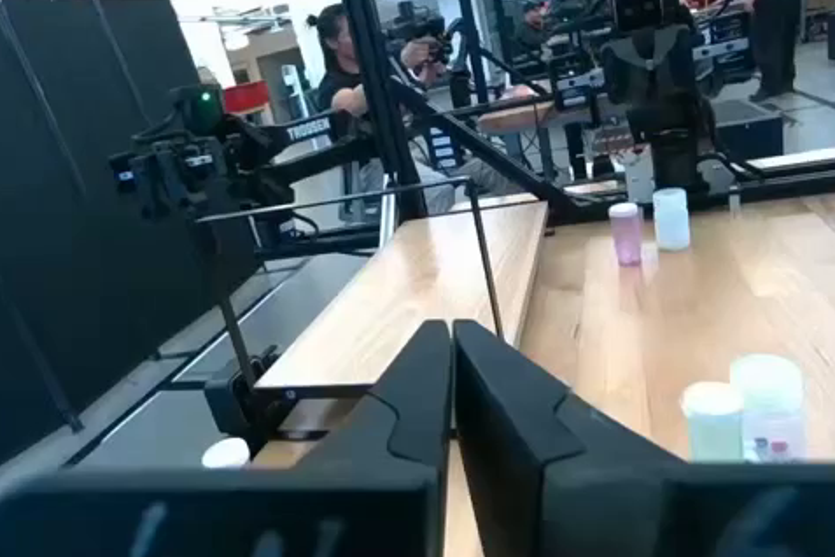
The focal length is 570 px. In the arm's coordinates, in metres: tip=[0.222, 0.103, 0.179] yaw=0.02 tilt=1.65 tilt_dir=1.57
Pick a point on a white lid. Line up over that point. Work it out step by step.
White lid: pixel (713, 398)
Going straight down, the gripper lands: below the image
Offset right in the image ≈ 0.110 m
Offset up in the image ≈ 0.147 m
Image right, in the arm's axes = (cos(yaw), sin(yaw)) = (cos(0.02), sin(0.02)) = (1.000, 0.020)
Image up, in the arm's axes = (-sin(yaw), cos(yaw)) = (-0.020, 1.000)
Move = offset right · image right + offset up · image up = 0.110 · (1.000, 0.020) + 0.147 · (-0.020, 1.000) = (0.107, 0.149) m
New position = tip + move = (0.222, 0.103) + (0.107, 0.149) = (0.329, 0.252) m
Length of the move = √(0.107² + 0.149²) = 0.183 m
Lined up to begin with (within 0.02 m)? 0.183 ≥ 0.02, so no
